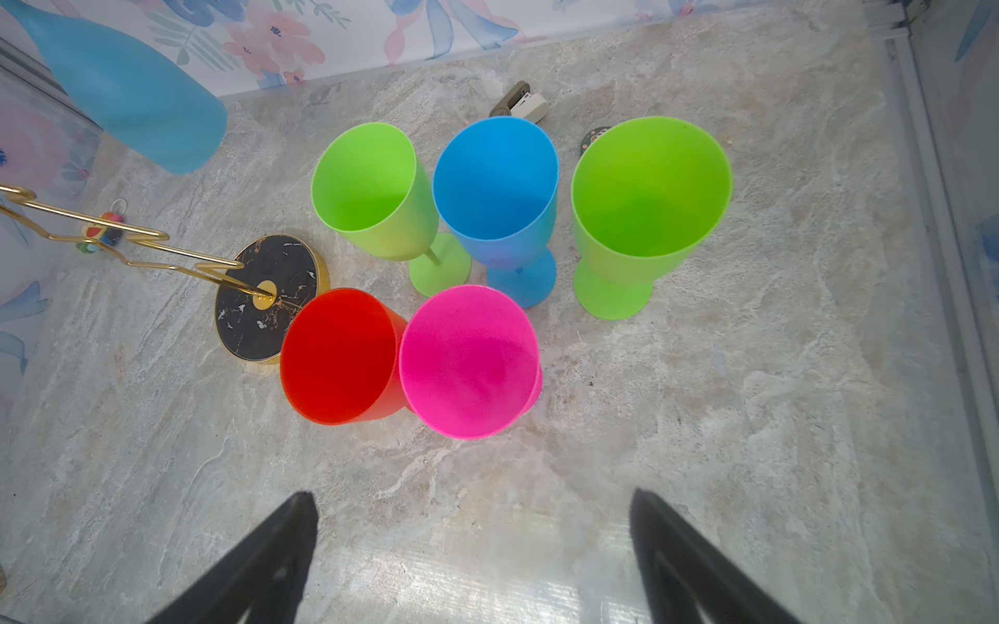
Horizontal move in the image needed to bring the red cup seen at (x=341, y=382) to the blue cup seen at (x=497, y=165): right.
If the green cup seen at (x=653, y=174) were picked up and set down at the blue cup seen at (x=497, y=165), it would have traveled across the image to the left.
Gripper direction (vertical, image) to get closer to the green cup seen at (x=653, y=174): up.
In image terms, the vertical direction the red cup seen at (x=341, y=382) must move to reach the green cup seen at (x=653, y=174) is up.
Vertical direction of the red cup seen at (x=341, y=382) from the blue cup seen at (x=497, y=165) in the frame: down
